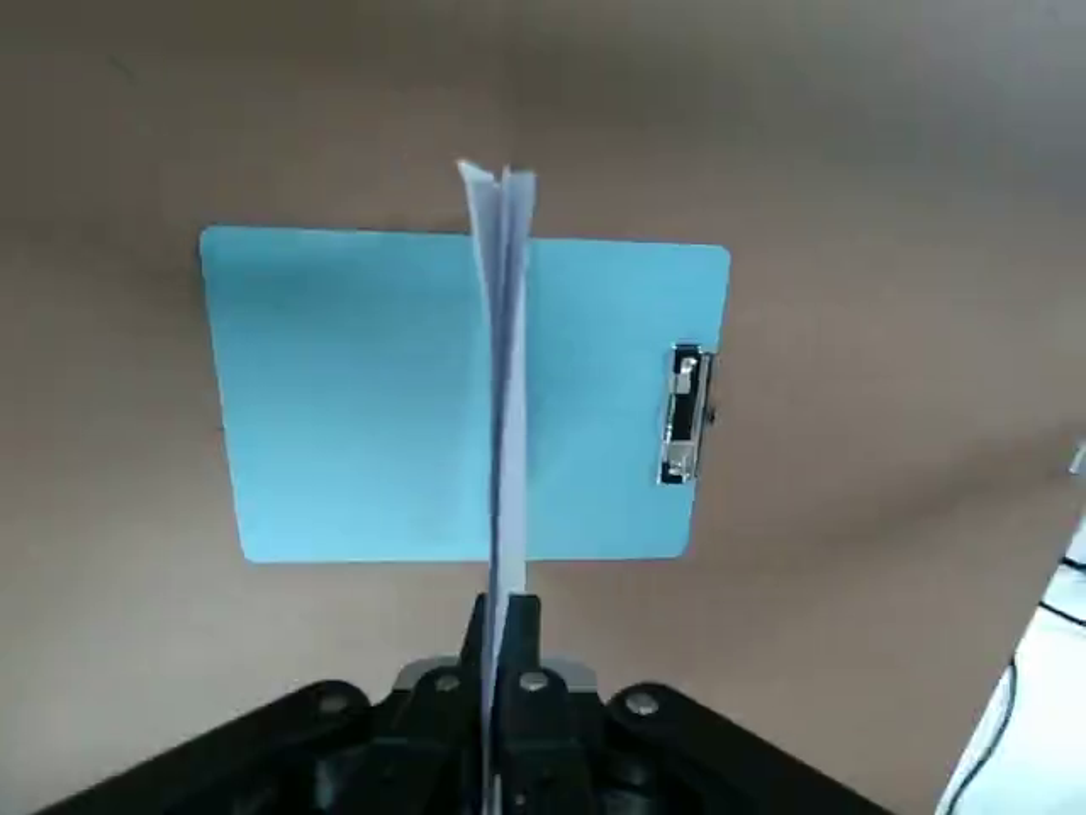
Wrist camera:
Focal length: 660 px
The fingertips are twenty-seven centimetres off the work surface.
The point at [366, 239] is zero centimetres above the work surface.
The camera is forty centimetres above the work surface.
